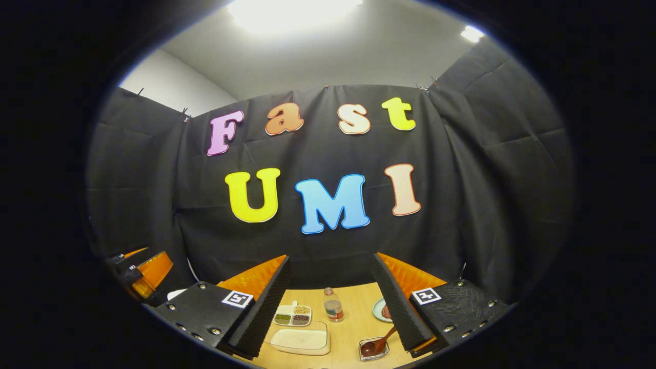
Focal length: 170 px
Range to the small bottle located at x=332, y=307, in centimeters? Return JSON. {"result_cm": 40.9}
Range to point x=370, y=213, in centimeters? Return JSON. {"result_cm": 80.3}
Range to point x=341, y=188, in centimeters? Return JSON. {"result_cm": 81.8}
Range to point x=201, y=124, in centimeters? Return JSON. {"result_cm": 80.2}
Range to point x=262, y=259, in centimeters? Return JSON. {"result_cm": 76.2}
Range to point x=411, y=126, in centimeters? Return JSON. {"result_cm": 86.7}
